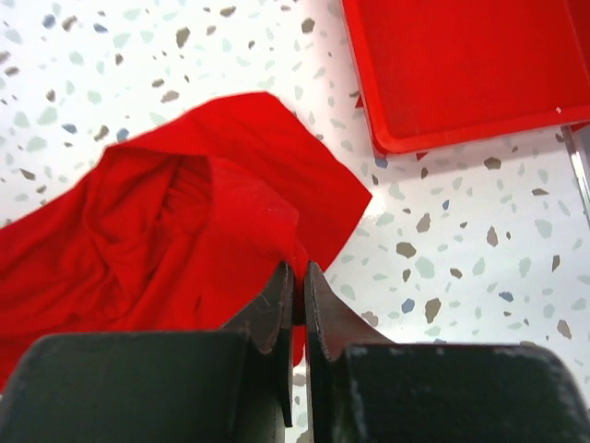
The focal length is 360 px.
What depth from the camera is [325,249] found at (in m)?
0.365

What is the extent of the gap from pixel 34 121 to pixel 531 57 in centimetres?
54.9

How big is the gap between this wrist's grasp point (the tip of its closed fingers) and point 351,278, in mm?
234

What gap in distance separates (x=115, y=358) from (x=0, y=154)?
1.541ft

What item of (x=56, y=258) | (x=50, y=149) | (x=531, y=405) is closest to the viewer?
(x=531, y=405)

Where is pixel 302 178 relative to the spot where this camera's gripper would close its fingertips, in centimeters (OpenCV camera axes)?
(0.2, -6.7, 21.9)

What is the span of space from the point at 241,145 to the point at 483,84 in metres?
0.272

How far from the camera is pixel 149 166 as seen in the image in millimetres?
354

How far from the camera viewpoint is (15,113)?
385 mm

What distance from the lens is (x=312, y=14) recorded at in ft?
1.334

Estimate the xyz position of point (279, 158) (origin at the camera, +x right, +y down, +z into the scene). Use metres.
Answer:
(-0.023, -0.070, 0.368)

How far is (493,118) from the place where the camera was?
0.391m

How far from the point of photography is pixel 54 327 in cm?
33.5

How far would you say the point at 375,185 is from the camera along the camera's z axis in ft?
1.267

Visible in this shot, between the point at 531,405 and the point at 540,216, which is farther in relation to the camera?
the point at 540,216

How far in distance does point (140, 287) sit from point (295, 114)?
23.7cm

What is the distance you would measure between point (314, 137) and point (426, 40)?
169 mm

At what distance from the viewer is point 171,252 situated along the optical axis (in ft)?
1.136

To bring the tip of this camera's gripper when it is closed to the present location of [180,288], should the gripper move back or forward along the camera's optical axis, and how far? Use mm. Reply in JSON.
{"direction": "forward", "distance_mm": 197}

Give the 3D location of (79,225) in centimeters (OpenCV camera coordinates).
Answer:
(-21.4, -0.2, 34.5)

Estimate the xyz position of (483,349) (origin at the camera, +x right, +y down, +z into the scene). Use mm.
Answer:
(17, 11, 33)

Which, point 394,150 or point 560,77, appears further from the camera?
point 560,77

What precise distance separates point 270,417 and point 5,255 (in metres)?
0.377

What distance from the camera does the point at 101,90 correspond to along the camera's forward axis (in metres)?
0.391

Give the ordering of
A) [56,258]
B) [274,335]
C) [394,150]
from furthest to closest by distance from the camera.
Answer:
[56,258] > [394,150] > [274,335]

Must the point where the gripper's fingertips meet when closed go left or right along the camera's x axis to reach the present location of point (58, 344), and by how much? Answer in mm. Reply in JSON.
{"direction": "left", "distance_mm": 21}

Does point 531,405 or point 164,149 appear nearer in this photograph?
point 531,405
